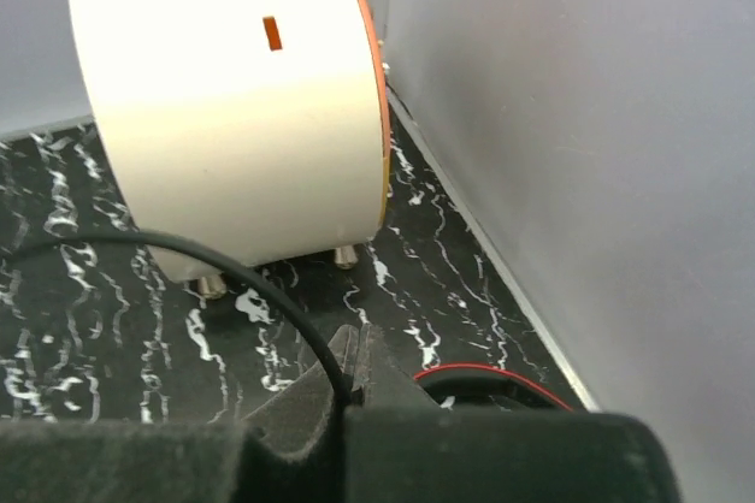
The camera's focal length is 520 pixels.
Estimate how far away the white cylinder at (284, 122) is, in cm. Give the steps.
Actual span ≈ 16.9 cm
Edge pixels: (96, 122), (388, 122)
Span in the image = 388 - 96 = 292 px
Distance = focal length × actual span / span in the image = 520 × 16.9 / 292 = 30.1 cm
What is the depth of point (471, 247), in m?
0.543
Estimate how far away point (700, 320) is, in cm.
35.9
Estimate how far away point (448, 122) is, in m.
0.591
